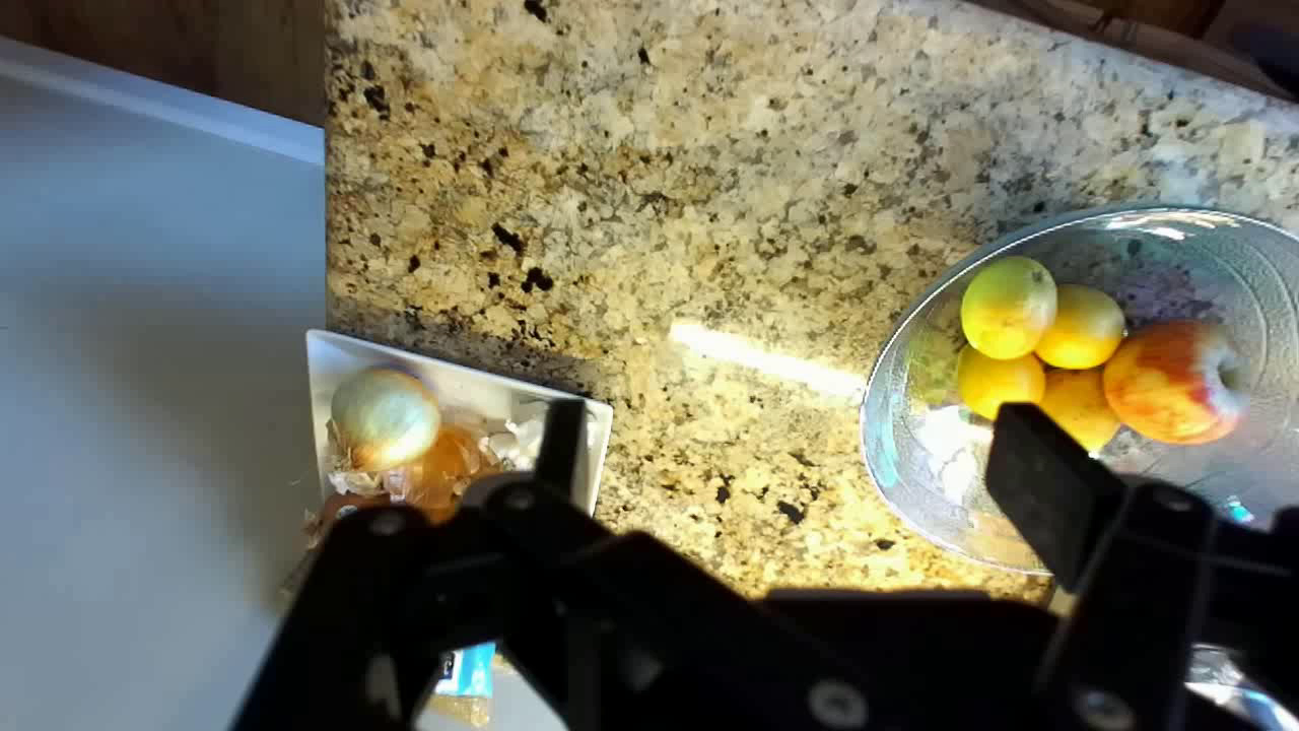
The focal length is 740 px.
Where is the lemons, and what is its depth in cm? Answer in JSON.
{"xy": [1082, 327], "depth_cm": 49.4}
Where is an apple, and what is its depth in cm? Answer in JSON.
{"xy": [1170, 386], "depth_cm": 46.7}
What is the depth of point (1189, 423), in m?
0.469
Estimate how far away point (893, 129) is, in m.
0.497
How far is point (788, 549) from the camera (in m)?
0.728
